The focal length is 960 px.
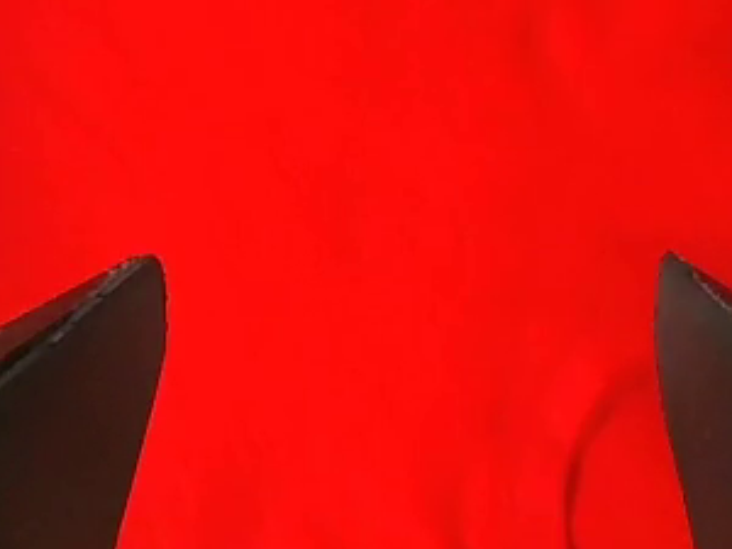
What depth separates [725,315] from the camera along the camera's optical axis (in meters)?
0.113

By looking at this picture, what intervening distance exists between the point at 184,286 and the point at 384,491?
0.100 m

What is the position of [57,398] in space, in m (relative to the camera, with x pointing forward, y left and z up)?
(0.112, 0.034, -0.014)

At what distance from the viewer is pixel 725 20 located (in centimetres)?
24.4

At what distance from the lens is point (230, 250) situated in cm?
33.7

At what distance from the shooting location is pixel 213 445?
0.356m

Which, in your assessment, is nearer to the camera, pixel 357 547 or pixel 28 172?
pixel 357 547

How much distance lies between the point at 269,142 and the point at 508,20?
0.303 ft

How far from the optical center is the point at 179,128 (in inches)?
13.19

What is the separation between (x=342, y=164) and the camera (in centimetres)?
31.0

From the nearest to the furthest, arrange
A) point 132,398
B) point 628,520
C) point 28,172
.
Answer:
point 132,398
point 628,520
point 28,172

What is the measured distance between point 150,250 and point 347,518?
117mm

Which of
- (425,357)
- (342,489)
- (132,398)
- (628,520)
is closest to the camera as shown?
(132,398)

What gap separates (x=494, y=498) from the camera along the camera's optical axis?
31.0 centimetres

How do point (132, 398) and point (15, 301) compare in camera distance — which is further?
point (15, 301)

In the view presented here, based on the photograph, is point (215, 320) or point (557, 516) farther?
point (215, 320)

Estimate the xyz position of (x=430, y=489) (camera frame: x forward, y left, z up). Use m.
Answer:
(0.320, -0.021, -0.069)

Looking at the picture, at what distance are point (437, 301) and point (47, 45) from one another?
176 millimetres

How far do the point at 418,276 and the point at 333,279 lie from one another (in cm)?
3.1

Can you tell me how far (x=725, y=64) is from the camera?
0.809 feet

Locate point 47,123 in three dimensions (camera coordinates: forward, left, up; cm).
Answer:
(36.2, 11.8, 5.7)

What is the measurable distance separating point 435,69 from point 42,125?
16.1cm

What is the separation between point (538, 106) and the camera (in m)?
0.275
